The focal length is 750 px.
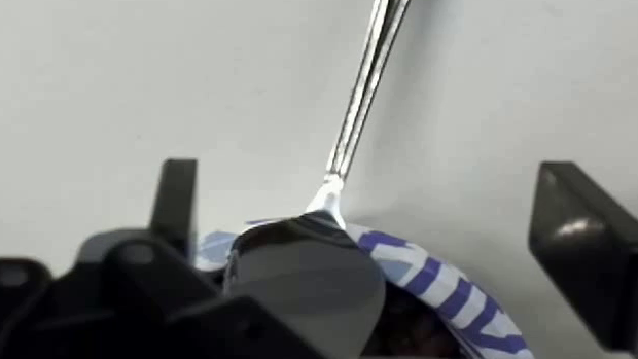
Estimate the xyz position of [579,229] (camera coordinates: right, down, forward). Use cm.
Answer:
(4.8, 0.9, 15.1)

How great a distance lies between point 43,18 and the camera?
9.68 inches

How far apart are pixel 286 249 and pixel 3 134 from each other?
11.8 cm

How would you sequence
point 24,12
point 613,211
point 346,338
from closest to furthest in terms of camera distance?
1. point 613,211
2. point 346,338
3. point 24,12

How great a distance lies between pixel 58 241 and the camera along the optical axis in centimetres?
27.7

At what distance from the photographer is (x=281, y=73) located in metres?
0.245

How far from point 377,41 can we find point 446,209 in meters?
0.060

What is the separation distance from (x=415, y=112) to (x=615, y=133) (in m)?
0.059

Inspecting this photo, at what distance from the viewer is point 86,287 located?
0.117 m

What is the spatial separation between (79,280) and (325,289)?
0.113 metres

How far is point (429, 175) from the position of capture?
252 millimetres

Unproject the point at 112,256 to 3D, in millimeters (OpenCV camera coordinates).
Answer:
(-32, 12, 116)

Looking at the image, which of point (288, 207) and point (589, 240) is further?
point (288, 207)

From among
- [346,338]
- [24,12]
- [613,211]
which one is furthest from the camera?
[24,12]

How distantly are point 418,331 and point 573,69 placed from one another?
0.092 m

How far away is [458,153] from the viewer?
249 mm

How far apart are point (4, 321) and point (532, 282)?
0.197m

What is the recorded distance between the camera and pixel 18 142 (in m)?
0.264

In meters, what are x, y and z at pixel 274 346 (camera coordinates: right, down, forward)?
(-0.006, 0.020, 0.093)

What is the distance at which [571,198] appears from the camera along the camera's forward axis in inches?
6.05

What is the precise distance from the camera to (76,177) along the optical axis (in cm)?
26.6

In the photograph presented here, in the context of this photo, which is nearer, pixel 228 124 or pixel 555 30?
pixel 555 30

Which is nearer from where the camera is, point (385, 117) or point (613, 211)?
point (613, 211)
